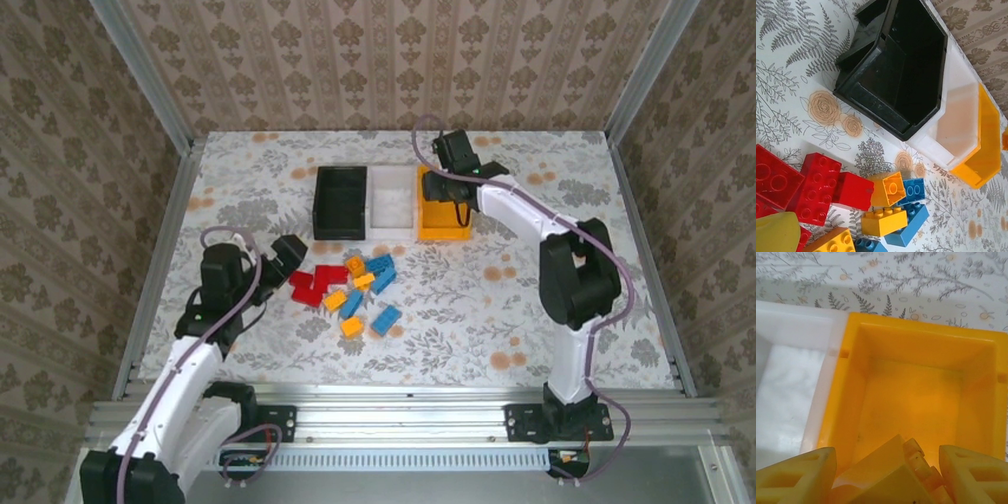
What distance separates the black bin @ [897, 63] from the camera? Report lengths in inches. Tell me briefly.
Close to 14.4 inches.
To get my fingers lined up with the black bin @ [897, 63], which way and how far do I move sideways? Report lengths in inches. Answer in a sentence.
It comes to 0.6 inches to the left.
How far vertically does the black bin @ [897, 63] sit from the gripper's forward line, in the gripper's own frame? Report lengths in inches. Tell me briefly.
A correction of 0.9 inches up.
